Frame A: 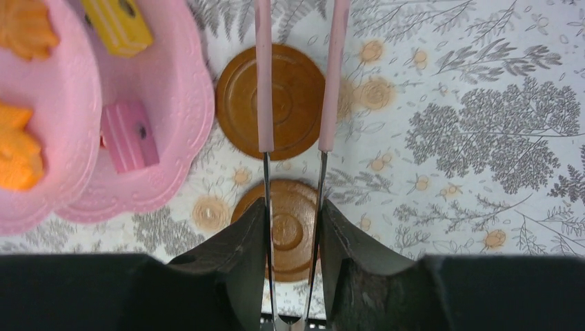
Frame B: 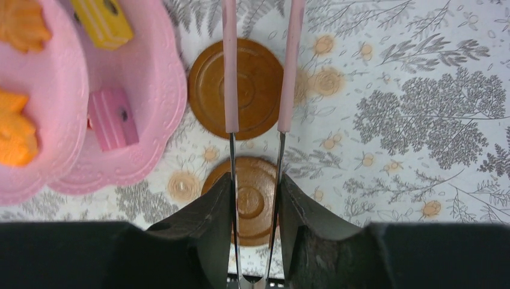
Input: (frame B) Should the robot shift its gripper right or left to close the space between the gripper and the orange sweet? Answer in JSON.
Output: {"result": "left"}
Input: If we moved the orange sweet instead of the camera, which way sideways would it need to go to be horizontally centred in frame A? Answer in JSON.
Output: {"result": "right"}
